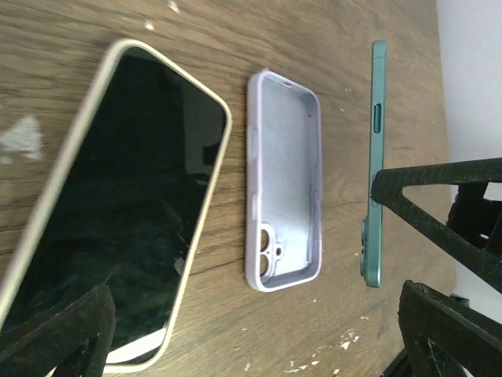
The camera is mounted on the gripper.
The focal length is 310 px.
Does forward motion of 310 mm put the gripper's fingertips on the far side of the point level with the lilac phone case at (x=284, y=181)? True or false?
=> true
Would a straight approach by the gripper miss the lilac phone case at (x=284, y=181) by more than 20 mm? True or false?
=> true
to bring the lilac phone case at (x=284, y=181) to the cream-edged phone at (x=118, y=212), closer to camera or farther from camera?
=> closer
keeping the gripper still, which horizontal direction in the frame should the cream-edged phone at (x=118, y=212) go to line up with it?
=> right
